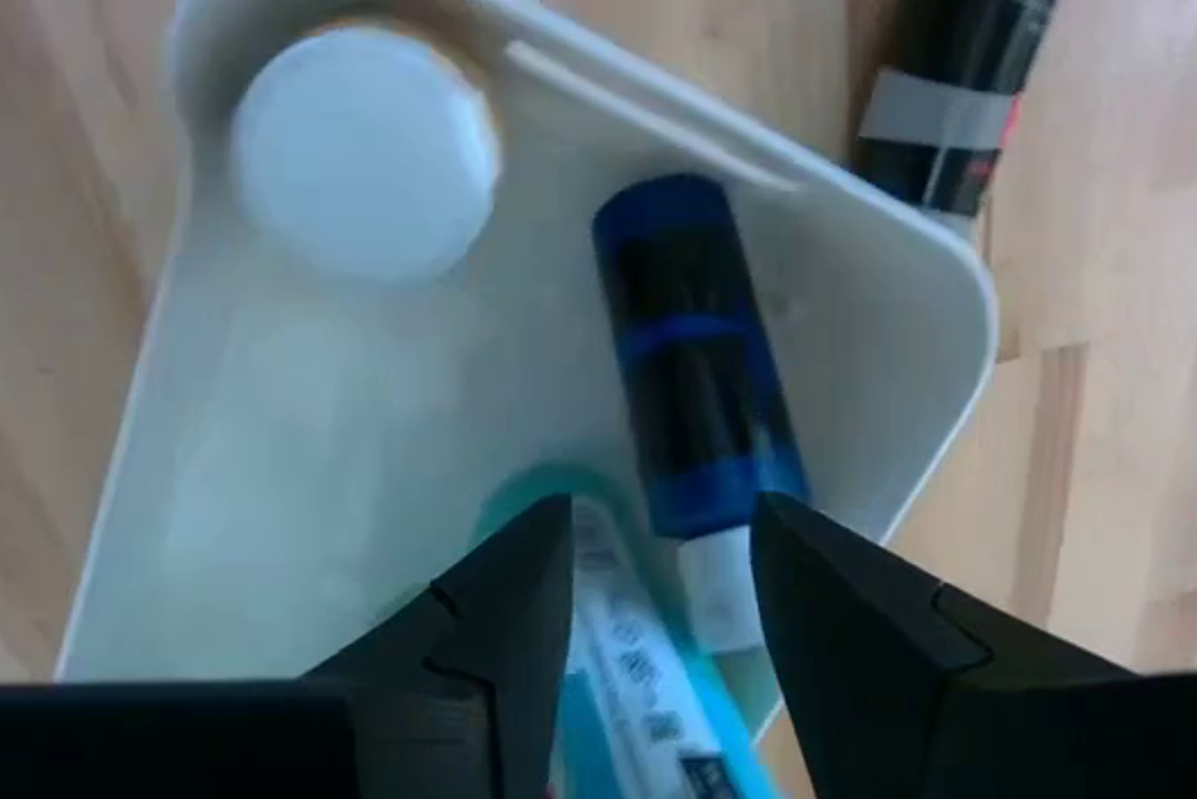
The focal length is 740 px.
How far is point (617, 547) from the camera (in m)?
0.163
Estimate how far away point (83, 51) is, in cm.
15.1
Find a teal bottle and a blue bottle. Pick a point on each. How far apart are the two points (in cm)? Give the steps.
Teal bottle: at (624, 615), depth: about 14.4 cm
Blue bottle: at (692, 388), depth: about 14.9 cm
Difference in the image plane: about 4.6 cm
Depth difference = 14.9 - 14.4 = 0.5 cm
Distance = sqrt(difference in the image plane^2 + depth difference^2) = sqrt(4.6^2 + 0.5^2) = 4.6 cm
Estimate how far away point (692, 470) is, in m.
0.147
